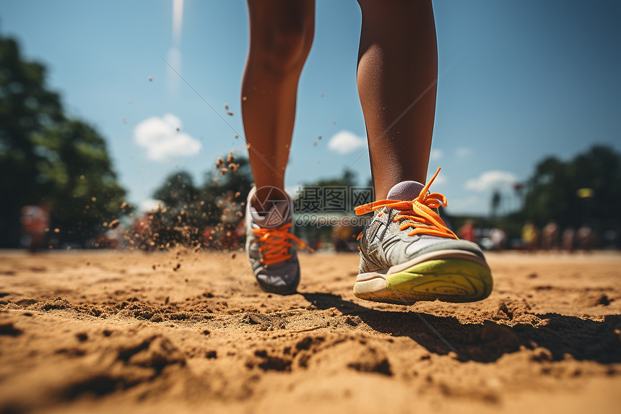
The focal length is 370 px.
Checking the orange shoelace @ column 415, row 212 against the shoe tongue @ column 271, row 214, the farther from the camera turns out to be the shoe tongue.
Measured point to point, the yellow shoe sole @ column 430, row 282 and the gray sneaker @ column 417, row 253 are 31 mm apart.
